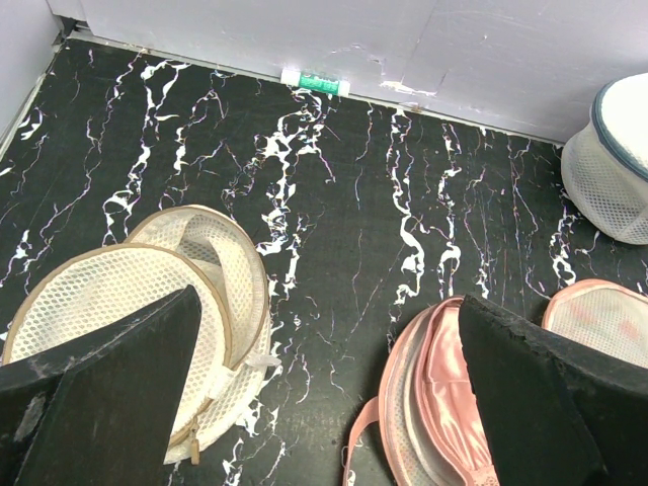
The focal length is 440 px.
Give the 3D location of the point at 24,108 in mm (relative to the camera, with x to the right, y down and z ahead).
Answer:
(-291, -131, 428)

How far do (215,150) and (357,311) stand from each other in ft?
0.706

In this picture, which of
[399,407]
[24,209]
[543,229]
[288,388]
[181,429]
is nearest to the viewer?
[181,429]

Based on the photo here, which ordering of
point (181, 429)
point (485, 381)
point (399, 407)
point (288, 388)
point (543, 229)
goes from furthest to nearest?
1. point (543, 229)
2. point (288, 388)
3. point (399, 407)
4. point (181, 429)
5. point (485, 381)

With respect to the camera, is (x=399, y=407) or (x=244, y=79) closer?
(x=399, y=407)

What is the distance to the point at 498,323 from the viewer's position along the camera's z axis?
11.2 cm

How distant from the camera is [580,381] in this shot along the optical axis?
7.4cm

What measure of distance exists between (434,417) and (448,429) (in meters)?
0.012

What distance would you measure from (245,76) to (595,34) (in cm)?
37.2

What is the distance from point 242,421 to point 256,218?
0.181m

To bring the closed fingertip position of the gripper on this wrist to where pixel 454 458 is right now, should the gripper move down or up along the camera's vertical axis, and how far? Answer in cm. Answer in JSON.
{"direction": "down", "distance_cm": 13.6}

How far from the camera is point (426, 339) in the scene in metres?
0.348

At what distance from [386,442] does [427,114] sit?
36.7 centimetres

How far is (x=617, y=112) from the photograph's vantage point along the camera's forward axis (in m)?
0.427

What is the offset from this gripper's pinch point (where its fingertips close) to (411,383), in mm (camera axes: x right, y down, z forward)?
(67, 89, 189)

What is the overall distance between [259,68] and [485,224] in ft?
1.008

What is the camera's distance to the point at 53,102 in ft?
1.433

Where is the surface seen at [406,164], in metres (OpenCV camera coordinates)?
(0.091, -0.086, 0.480)

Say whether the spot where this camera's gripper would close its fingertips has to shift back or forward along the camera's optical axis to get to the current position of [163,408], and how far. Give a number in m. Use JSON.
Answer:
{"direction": "back", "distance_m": 0.029}

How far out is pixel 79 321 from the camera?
1.073 feet

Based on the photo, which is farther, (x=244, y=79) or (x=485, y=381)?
(x=244, y=79)

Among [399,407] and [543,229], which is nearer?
[399,407]

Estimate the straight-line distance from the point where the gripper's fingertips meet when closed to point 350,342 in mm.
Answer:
243

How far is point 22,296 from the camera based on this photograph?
35.2 centimetres

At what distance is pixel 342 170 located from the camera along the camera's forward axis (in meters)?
0.461

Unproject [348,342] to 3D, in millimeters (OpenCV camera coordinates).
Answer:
(22, 87, 381)

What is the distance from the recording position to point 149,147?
1.420ft
